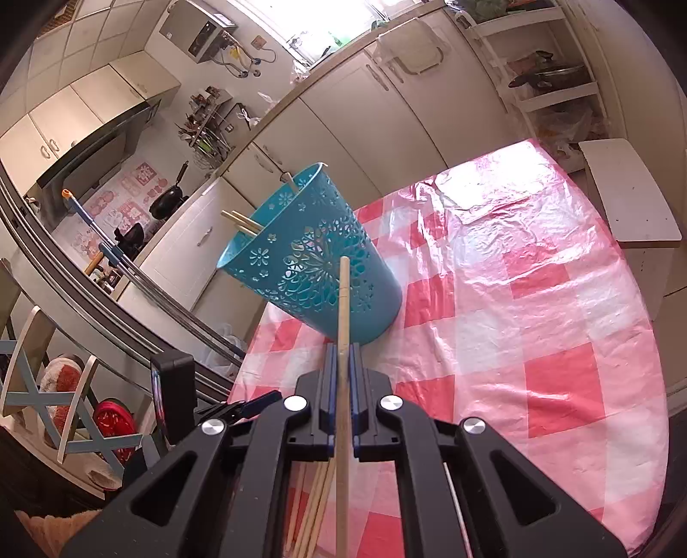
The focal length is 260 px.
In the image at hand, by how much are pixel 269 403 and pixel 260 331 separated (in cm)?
18.3

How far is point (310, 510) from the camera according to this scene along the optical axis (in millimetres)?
166

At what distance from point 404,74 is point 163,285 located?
4.458 feet

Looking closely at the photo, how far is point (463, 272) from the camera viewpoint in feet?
0.788

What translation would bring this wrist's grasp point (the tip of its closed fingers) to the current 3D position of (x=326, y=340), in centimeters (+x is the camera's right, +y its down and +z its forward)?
(-2.1, 2.7, 18.5)

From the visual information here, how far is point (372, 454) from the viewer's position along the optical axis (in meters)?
0.064

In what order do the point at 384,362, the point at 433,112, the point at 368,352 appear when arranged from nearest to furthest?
the point at 384,362, the point at 368,352, the point at 433,112

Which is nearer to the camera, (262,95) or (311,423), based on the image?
(311,423)

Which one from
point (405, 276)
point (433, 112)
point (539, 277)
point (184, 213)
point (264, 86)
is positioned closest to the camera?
point (539, 277)

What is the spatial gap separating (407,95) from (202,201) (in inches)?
44.85

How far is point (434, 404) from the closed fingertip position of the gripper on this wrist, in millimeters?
99

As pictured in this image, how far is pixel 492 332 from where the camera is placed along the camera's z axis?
0.599 feet

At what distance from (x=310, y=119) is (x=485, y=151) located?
0.788 meters

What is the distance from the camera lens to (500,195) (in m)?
0.264

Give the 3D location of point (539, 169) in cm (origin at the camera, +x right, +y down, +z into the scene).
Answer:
(24.3, -14.6, 23.6)

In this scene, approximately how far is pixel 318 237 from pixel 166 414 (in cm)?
17.7

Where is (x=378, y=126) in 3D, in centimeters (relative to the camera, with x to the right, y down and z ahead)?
(15.0, -69.0, 97.4)

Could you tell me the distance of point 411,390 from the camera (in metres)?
0.200

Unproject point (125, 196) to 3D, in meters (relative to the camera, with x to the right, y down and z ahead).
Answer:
(-1.540, -0.644, 1.302)

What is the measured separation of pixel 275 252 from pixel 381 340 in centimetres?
13.8

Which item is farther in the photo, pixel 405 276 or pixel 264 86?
pixel 264 86

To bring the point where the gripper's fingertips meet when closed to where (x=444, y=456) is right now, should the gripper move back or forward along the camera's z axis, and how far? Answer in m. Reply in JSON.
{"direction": "back", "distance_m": 0.067}

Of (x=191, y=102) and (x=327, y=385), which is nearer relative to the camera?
(x=327, y=385)

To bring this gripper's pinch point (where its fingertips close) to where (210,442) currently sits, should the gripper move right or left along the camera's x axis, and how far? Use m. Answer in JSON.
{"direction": "left", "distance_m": 0.038}

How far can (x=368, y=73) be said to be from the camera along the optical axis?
0.788 meters

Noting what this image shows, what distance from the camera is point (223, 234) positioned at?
1.319 meters

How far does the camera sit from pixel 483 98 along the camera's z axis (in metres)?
0.724
